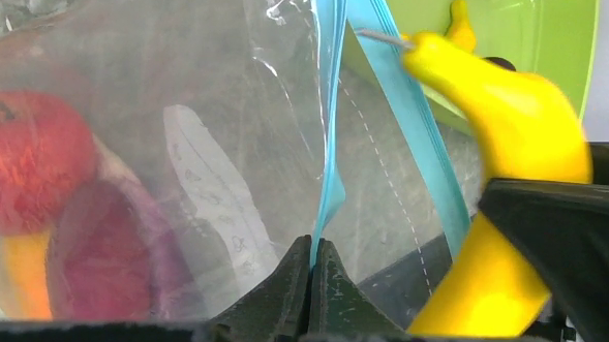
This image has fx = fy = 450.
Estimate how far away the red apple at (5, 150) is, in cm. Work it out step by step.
Physical span ≈ 8.4 cm
Endpoints: (1, 92), (12, 233)
Apparent span = √((12 − 1)² + (233 − 92)²) = 141 px
Distance from the camera = focal length × physical span ÷ apparent span = 450 × 8.4 ÷ 141 = 26.8 cm
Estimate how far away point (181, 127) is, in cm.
33.1
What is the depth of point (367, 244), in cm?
44.2
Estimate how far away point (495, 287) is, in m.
0.161
